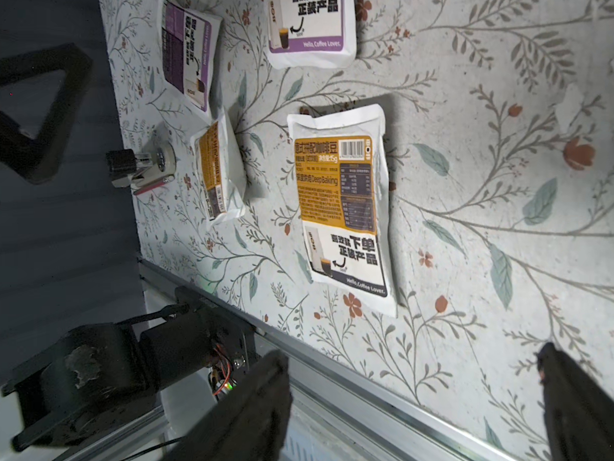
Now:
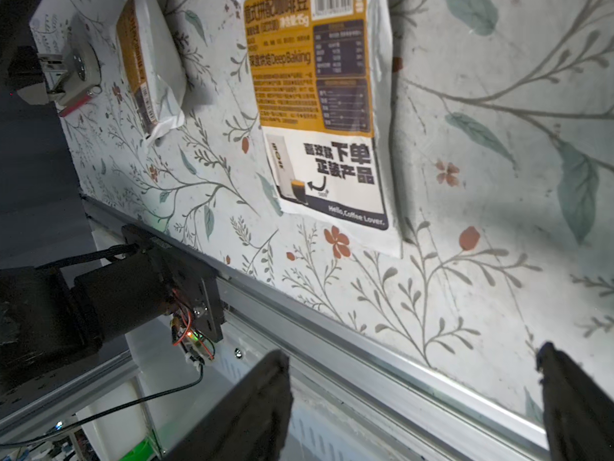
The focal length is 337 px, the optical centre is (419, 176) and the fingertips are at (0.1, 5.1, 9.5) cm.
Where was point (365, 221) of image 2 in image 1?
[372, 290]
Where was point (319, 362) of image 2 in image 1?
[336, 406]
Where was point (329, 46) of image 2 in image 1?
[349, 176]
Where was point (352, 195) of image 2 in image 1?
[363, 271]
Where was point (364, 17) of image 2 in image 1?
[370, 162]
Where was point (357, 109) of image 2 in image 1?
[366, 216]
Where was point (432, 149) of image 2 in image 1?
[415, 242]
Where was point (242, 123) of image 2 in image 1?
[286, 213]
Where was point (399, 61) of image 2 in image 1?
[393, 184]
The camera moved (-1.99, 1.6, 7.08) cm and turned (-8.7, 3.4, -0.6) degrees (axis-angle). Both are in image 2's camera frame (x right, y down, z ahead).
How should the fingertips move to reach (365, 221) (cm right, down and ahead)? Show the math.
In image 1: (372, 290)
Lens distortion: small, but non-square pixels can throw off triangulation
Estimated depth: about 15.3 cm
Right of the camera: about -2.4 cm
Down from the camera: about 1.9 cm
Offset = (right, down, depth) - fingertips = (-2.4, 1.9, 15.3) - (0.1, 5.1, 9.5) = (-2.5, -3.2, 5.8) cm
Between the fingers? no
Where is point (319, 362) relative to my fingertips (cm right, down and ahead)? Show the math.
In image 1: (336, 406)
Lens distortion: small, but non-square pixels can throw off triangulation
Estimated depth: about 22.5 cm
Right of the camera: about -6.7 cm
Down from the camera: about 11.6 cm
Offset = (right, down, depth) - fingertips = (-6.7, 11.6, 22.5) - (0.1, 5.1, 9.5) = (-6.8, 6.5, 13.0) cm
Between the fingers? no
